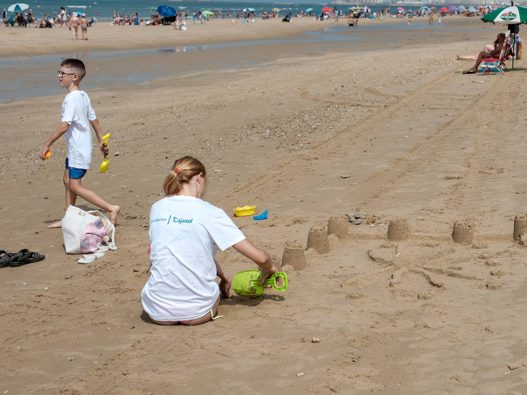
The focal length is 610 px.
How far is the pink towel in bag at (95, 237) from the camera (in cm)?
589.5
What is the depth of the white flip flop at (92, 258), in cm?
576.6
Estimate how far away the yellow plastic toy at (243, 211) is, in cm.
683.6
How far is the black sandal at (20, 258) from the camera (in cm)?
565.6
